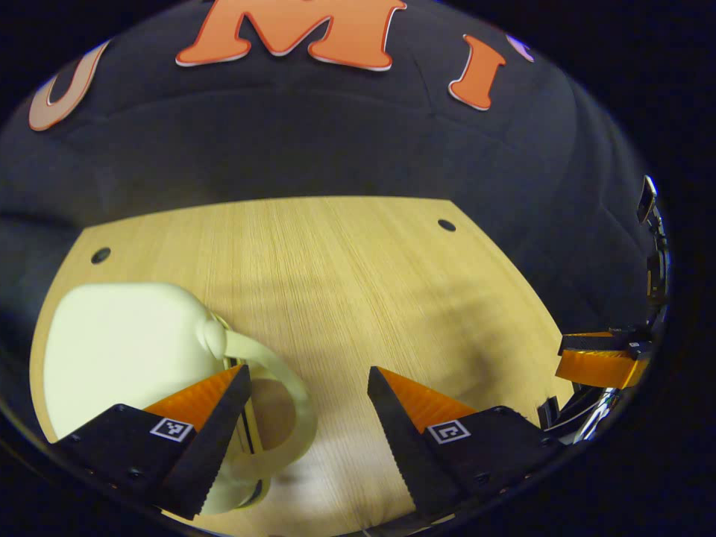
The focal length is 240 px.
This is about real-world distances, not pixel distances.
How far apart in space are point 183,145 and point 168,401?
19.50 inches

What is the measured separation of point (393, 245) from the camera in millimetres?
415

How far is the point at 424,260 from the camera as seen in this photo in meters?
0.394

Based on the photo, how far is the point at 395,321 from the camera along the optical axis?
30.6 centimetres

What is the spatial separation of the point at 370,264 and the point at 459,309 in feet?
0.522

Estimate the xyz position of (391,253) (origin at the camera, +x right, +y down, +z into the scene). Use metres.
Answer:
(0.057, -0.029, 0.400)

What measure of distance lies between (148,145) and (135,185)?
0.433 ft

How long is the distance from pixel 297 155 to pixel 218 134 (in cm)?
17.0

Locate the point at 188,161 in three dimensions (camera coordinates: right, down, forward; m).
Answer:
(-0.335, -0.261, 0.354)

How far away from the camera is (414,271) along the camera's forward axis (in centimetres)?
37.4

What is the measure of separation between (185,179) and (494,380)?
700 mm

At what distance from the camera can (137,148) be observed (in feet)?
0.845

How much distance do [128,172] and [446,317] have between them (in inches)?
26.90

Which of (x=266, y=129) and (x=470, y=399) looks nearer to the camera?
(x=470, y=399)

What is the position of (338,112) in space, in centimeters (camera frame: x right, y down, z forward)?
(-1.7, -32.4, 35.0)

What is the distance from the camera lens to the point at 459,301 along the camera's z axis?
0.336 m

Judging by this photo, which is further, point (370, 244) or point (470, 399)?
point (370, 244)

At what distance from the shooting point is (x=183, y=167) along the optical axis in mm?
361

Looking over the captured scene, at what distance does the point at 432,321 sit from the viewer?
0.308m

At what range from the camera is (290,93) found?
0.297 m
